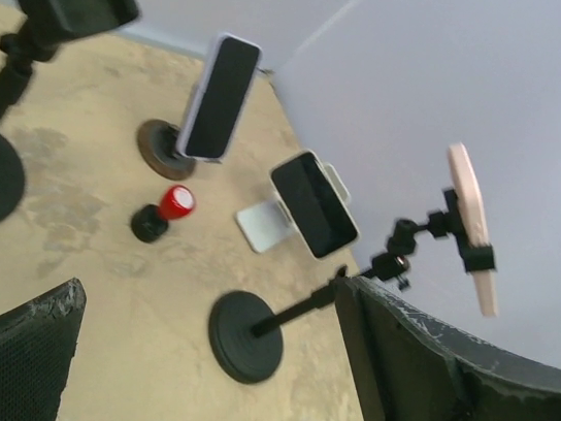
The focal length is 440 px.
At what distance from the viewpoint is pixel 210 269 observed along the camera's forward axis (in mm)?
549

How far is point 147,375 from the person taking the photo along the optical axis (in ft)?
1.374

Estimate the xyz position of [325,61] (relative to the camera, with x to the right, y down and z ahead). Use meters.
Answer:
(0.089, -0.302, 0.911)

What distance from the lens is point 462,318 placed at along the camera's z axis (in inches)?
30.88

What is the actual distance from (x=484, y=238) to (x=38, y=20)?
0.336 metres

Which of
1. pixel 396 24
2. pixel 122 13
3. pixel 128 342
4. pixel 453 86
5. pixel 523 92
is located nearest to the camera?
pixel 122 13

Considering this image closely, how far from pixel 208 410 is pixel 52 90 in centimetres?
39.5

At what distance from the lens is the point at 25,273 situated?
0.373 metres

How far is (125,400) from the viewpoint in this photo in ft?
1.280

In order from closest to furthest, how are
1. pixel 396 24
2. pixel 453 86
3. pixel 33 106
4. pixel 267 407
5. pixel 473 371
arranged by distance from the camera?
pixel 473 371
pixel 33 106
pixel 267 407
pixel 453 86
pixel 396 24

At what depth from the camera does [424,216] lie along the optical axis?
2.669 feet

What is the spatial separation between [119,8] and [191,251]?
318 mm

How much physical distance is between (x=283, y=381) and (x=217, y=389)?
0.110 m

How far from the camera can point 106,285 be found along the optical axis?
1.404 feet

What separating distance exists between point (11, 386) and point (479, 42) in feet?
2.686

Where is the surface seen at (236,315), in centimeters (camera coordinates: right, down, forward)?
(-5.3, 12.4, 52.3)

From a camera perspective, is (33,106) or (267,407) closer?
(33,106)

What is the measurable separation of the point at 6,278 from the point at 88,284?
0.245 ft

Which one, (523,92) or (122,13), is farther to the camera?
(523,92)

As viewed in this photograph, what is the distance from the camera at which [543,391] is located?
0.061 metres

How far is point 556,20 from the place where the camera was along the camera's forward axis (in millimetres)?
689

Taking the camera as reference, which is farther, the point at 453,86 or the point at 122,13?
the point at 453,86

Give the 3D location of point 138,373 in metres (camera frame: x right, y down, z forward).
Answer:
(-0.136, 0.155, 0.412)
